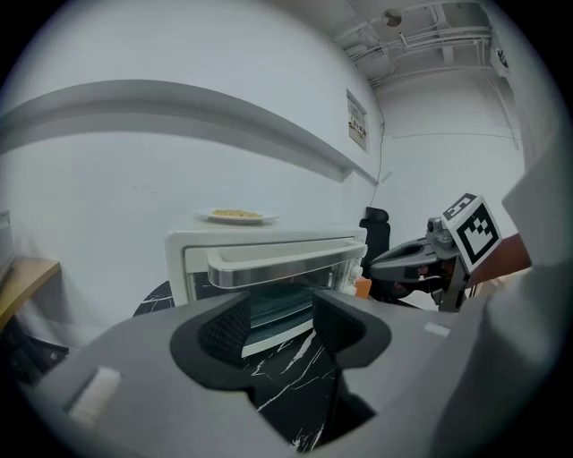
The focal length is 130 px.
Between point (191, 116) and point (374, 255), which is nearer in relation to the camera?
point (191, 116)

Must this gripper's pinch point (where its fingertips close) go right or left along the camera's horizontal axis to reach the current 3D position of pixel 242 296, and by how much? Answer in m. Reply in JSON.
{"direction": "left", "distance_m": 0.038}

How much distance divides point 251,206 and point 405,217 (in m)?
1.678

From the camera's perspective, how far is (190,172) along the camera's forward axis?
50.9 centimetres

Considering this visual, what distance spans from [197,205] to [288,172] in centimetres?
56.0

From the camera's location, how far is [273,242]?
18.4cm

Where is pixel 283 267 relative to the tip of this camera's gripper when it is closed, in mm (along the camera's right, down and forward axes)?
(-8, -9, 29)

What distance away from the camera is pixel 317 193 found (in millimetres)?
1005

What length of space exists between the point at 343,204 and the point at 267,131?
903 mm

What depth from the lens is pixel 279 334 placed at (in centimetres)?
22.6

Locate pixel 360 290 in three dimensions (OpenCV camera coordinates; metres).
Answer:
(0.281, 0.235, 0.426)

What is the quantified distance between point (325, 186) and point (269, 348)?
1.077m

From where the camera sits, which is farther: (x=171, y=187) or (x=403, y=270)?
(x=171, y=187)

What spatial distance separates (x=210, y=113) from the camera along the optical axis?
19.44 inches

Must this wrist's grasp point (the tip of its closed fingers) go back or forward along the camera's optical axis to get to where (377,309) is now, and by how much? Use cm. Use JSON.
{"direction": "back", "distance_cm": 5.8}

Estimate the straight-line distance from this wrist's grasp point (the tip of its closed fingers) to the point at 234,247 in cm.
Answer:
8.5

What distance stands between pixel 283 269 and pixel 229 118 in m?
0.776

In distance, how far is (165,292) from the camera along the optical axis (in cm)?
34.2

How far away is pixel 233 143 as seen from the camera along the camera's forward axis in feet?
1.953

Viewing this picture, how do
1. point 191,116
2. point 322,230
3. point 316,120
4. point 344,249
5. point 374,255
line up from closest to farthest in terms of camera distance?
point 344,249 → point 322,230 → point 191,116 → point 316,120 → point 374,255

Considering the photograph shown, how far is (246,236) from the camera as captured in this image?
161 millimetres

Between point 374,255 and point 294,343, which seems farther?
point 374,255

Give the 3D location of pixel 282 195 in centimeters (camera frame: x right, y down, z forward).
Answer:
(-0.5, -19.1, 82.0)

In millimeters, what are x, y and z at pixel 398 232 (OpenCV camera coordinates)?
(1370, 70, 1313)

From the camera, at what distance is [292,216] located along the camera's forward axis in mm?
891

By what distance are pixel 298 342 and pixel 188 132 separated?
0.864 metres

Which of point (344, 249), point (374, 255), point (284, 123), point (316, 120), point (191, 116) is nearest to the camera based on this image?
point (344, 249)
